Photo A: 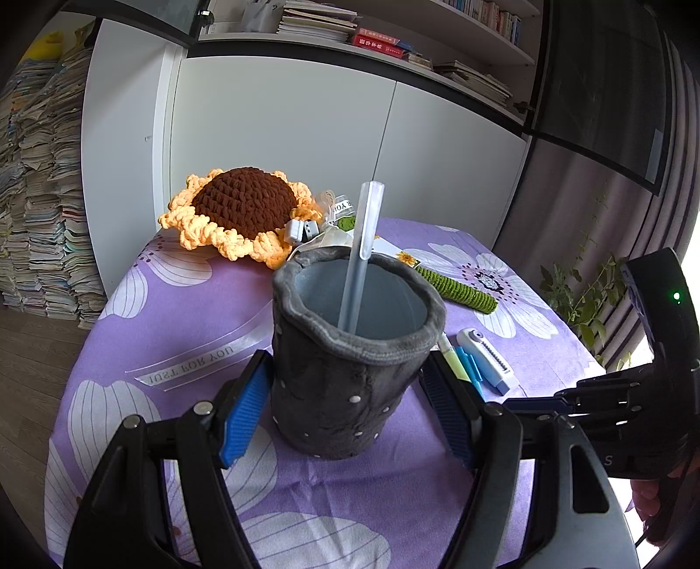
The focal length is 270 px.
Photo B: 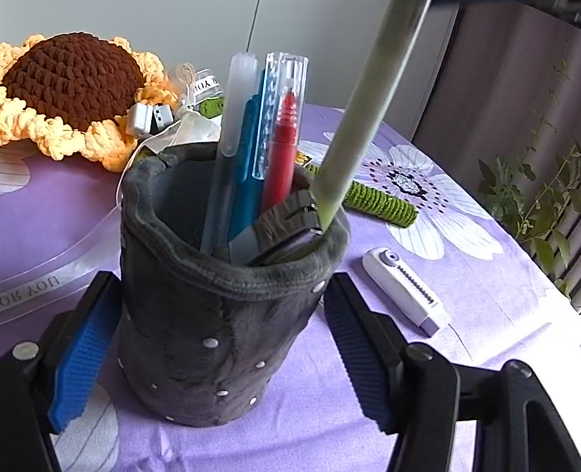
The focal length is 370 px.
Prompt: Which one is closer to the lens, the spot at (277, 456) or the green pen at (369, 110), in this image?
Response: the green pen at (369, 110)

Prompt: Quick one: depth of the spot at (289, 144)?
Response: approximately 12.2 centimetres

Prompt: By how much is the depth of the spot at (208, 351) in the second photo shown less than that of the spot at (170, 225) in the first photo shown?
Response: 13.2 centimetres

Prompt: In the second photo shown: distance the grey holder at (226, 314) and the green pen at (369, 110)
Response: approximately 6.2 centimetres

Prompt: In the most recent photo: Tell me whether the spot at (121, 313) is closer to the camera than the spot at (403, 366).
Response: no

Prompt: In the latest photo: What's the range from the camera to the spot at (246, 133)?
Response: approximately 11.8 centimetres

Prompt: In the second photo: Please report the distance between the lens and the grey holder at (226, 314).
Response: approximately 9.2 centimetres

